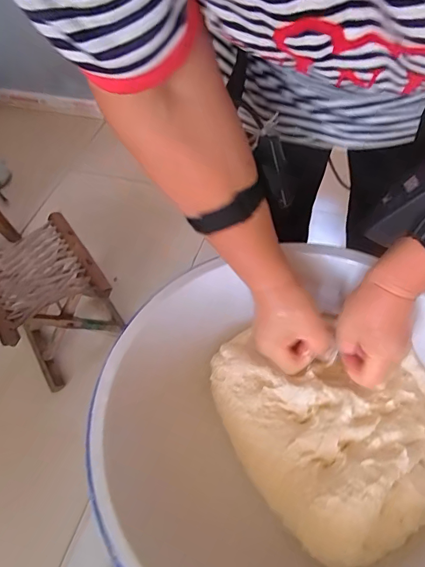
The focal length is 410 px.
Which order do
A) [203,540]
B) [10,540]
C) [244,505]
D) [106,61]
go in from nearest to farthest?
1. [106,61]
2. [203,540]
3. [244,505]
4. [10,540]

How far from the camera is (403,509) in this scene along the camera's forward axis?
36.0 centimetres

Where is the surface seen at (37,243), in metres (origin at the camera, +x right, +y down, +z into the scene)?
(-0.412, -0.091, 0.992)

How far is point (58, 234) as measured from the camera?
100.8 centimetres

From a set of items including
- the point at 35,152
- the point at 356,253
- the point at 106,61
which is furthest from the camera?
the point at 35,152

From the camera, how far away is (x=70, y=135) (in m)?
1.631

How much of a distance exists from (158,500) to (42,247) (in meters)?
0.761

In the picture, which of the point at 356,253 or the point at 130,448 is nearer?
the point at 130,448

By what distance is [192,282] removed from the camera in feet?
1.549

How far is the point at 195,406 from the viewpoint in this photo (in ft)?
1.480

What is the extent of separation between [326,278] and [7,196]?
136.0 centimetres

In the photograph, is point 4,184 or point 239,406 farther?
point 4,184

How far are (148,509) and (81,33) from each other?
36.7cm

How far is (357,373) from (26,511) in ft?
4.887

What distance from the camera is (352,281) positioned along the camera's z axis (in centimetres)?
48.4

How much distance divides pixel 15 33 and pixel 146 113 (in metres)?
1.743

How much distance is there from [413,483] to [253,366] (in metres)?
0.200

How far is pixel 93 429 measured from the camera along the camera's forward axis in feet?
1.235

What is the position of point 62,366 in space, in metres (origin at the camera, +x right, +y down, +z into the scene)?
(-0.387, 0.218, 1.060)

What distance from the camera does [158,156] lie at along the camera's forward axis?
33.8 centimetres

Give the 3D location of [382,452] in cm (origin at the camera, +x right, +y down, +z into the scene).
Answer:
(16.9, 16.9, 38.7)

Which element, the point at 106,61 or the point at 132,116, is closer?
the point at 106,61

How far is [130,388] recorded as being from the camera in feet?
1.343
